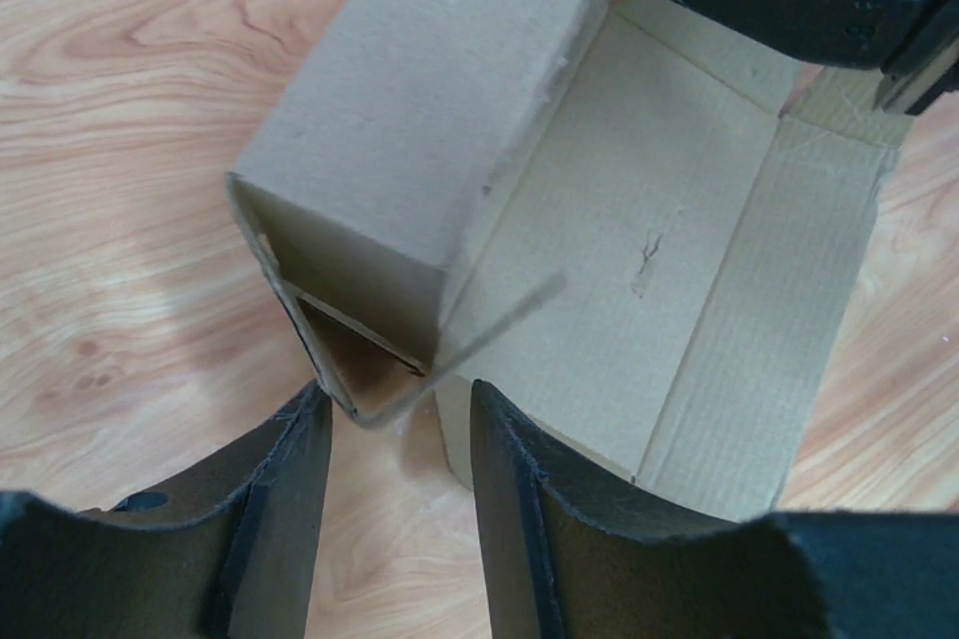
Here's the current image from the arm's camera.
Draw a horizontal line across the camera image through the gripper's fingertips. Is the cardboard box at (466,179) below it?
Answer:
Nope
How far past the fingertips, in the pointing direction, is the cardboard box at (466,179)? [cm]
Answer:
About 1 cm
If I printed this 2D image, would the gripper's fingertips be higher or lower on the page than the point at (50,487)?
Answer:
Higher
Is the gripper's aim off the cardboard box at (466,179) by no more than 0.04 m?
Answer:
Nope
